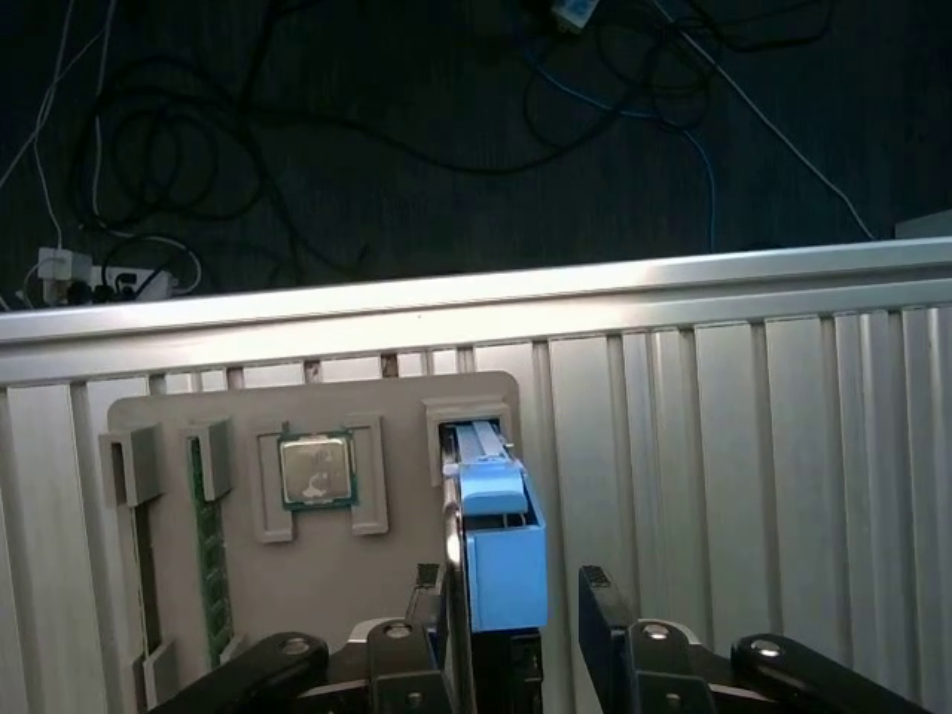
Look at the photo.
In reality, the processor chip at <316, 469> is 3.5 centimetres wide.
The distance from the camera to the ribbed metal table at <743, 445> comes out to 32.0 centimetres.
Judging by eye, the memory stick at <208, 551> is 27.9 centimetres from the camera.
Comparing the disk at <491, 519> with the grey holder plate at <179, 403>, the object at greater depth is the grey holder plate.
